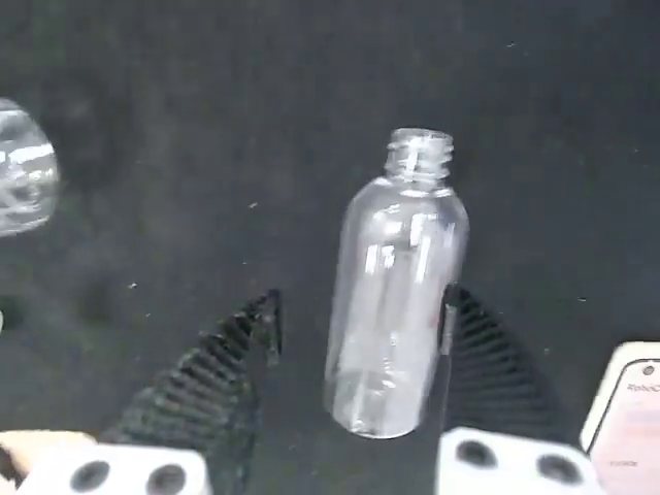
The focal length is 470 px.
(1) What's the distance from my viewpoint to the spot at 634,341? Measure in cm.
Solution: About 20.4 cm from the camera.
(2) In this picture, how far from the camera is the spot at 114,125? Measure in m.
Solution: Roughly 0.168 m from the viewpoint.
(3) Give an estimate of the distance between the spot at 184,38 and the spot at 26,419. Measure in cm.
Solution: I get 18.8 cm.
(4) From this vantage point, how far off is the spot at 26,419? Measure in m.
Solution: About 0.220 m from the camera.
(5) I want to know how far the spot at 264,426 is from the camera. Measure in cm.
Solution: Close to 22.3 cm.
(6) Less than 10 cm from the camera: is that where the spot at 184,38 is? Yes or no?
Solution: no
